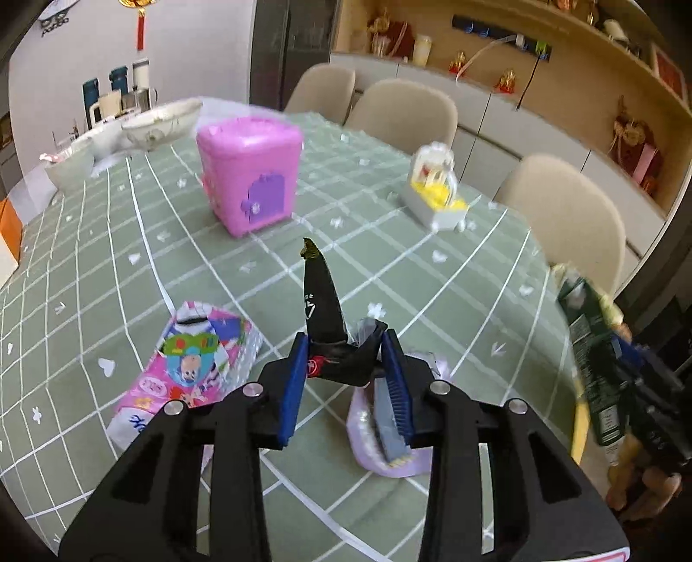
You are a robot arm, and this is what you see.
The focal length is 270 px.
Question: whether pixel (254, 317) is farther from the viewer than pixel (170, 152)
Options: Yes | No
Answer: No

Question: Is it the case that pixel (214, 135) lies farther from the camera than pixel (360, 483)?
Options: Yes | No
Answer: Yes

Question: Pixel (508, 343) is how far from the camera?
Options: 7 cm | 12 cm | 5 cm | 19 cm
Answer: 19 cm

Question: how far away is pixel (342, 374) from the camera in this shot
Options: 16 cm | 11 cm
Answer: 11 cm

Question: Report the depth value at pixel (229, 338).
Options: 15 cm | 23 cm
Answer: 15 cm

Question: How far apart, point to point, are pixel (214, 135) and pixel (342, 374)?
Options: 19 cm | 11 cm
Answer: 19 cm

